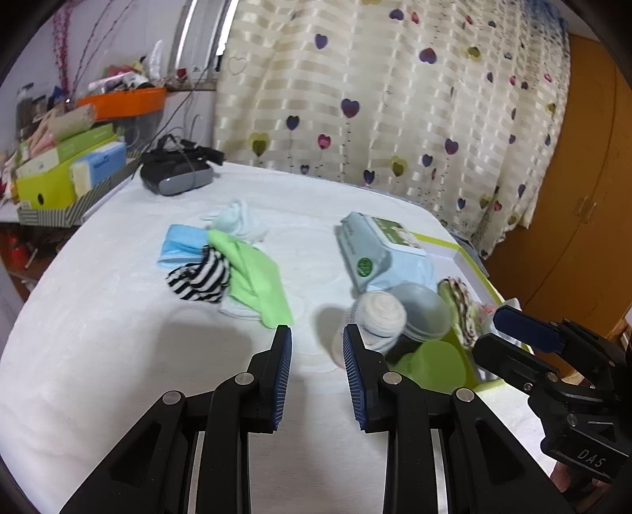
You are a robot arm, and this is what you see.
**Question:** Which of the two, the blue cloth at column 184, row 245 or the white bedspread at column 118, row 336, is further from the camera? Use a full sentence.
**Answer:** Ranking the blue cloth at column 184, row 245 and the white bedspread at column 118, row 336 by depth, the farther comes out as the blue cloth.

**Question:** For this image, is the camera closer to the grey-lidded jar at column 425, row 312 or not, when compared with the rolled white sock at column 381, row 314?
**Answer:** No

**Question:** please estimate depth for the dark headset at column 176, row 174
Use a full sentence.
**Answer:** The z-distance from the camera to the dark headset at column 176, row 174 is 35.2 cm.

**Question:** Looking at this photo, what's the depth of the striped black-and-white sock at column 200, row 277? Use a full sentence.
**Answer:** The camera is separated from the striped black-and-white sock at column 200, row 277 by 18.9 cm.

**Question:** Is the surface at column 429, row 257 less than 40 cm out from the lens?
**Answer:** Yes

